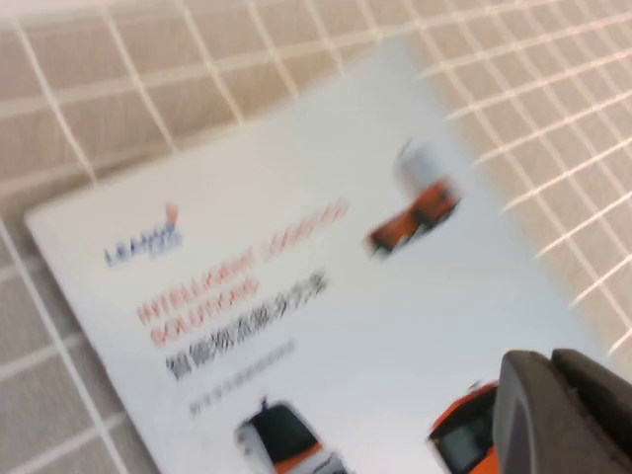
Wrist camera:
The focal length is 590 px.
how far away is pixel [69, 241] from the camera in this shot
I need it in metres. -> 0.324 m
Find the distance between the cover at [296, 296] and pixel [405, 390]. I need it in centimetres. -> 8.7 cm
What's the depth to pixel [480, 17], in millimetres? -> 573 mm
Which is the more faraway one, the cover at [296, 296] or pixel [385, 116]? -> pixel [385, 116]
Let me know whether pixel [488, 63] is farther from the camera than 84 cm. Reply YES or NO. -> NO
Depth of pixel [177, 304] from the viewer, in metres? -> 0.333 m
